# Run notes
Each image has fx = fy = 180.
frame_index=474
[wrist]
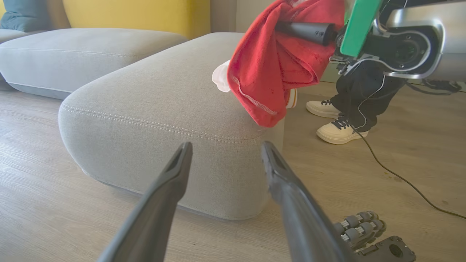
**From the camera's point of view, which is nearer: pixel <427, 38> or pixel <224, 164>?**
pixel <427, 38>

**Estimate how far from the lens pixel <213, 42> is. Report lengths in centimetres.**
81.4 cm

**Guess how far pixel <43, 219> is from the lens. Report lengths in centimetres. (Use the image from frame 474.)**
49.9 cm

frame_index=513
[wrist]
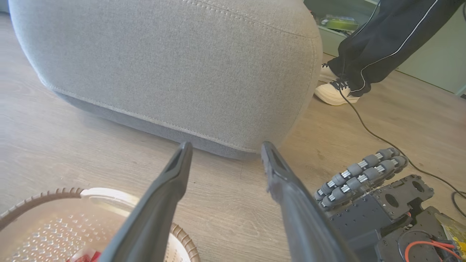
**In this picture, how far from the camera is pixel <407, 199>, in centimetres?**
30.2 cm

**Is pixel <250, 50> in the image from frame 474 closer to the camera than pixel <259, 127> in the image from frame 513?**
yes

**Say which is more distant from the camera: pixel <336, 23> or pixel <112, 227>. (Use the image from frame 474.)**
pixel <112, 227>

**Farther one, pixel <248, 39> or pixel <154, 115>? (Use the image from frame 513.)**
pixel <154, 115>

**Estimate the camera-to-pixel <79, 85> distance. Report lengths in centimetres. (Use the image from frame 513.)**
34.4 cm

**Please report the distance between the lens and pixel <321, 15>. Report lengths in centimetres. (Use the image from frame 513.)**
144.3 cm

